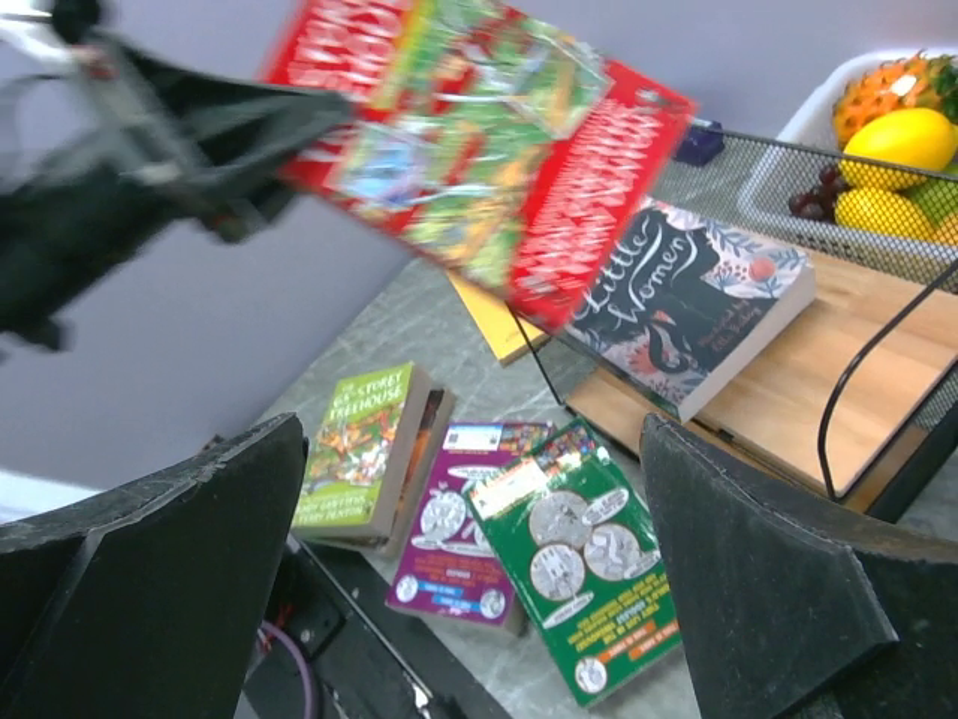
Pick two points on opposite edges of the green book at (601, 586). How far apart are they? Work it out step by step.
Physical size: about 19.1 cm
Edge pixels: (528, 456), (646, 666)
Size in pixels = sqrt((646 - 528)^2 + (666 - 456)^2) = 241 px
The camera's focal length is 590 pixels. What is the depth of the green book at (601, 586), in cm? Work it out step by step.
Depth = focal length * physical size / size in pixels = 590 * 19.1 / 241 = 46.8 cm
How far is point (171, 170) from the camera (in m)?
0.267
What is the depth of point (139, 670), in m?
0.081
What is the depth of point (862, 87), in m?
0.568
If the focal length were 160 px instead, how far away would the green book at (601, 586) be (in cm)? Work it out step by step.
Depth = focal length * physical size / size in pixels = 160 * 19.1 / 241 = 12.7 cm
